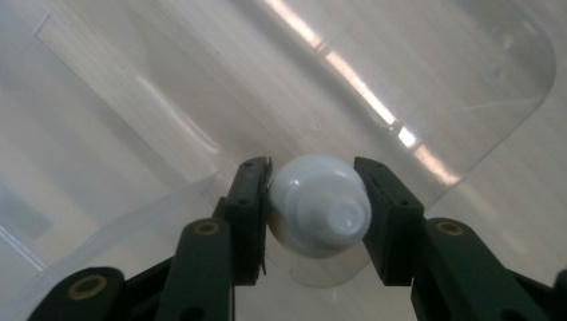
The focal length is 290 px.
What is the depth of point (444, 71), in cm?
14.6
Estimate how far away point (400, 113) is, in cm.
15.0
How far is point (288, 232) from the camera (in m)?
0.078
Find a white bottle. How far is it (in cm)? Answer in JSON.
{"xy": [320, 203], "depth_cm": 7.1}
